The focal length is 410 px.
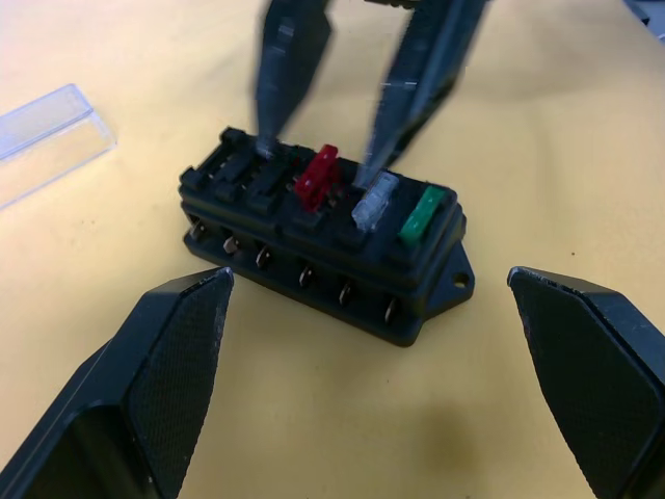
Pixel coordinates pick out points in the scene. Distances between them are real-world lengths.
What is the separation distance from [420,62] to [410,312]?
7.1 cm

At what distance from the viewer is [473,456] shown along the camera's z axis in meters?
0.107

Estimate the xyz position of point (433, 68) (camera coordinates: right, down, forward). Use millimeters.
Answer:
(26, -44, 101)

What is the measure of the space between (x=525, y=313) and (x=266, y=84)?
0.098 metres

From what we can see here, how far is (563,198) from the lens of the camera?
0.517 ft

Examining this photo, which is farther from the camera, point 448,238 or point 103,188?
point 103,188

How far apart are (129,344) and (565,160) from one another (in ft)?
0.570

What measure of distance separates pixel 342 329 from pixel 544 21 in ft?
0.703

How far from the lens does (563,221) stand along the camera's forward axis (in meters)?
0.151

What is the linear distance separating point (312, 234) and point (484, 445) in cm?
7.7

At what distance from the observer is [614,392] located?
0.065 meters

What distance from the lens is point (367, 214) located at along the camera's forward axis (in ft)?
0.406

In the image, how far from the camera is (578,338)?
0.244 ft

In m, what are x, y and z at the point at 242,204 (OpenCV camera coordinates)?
(-0.031, -0.014, 0.143)

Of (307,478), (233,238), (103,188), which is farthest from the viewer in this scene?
(103,188)

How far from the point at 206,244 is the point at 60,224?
77mm

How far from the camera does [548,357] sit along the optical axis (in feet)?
0.279

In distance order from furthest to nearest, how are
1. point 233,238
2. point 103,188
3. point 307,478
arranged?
point 103,188
point 233,238
point 307,478

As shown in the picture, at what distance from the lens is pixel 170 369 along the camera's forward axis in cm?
6.8

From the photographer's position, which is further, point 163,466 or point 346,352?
point 346,352

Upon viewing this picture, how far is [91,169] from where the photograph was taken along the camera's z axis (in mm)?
201

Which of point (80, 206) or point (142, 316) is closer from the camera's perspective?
point (142, 316)

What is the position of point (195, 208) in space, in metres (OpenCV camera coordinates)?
(-0.050, -0.014, 0.153)
